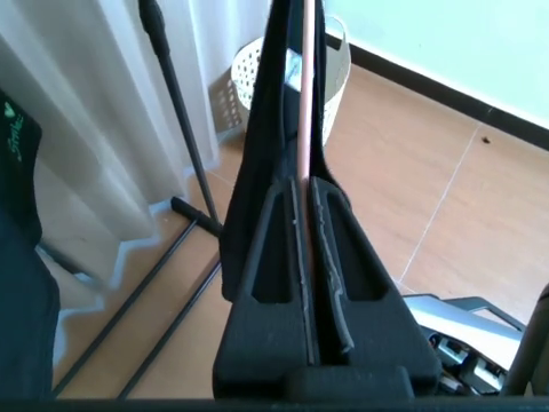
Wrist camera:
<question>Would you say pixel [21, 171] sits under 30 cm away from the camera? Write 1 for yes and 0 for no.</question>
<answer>0</answer>
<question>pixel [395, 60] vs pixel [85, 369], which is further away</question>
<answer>pixel [395, 60]</answer>
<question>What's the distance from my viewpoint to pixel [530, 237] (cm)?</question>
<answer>130.6 cm</answer>
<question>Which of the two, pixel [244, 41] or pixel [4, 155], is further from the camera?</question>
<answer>pixel [244, 41]</answer>
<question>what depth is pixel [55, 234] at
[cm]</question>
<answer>89.0 cm</answer>
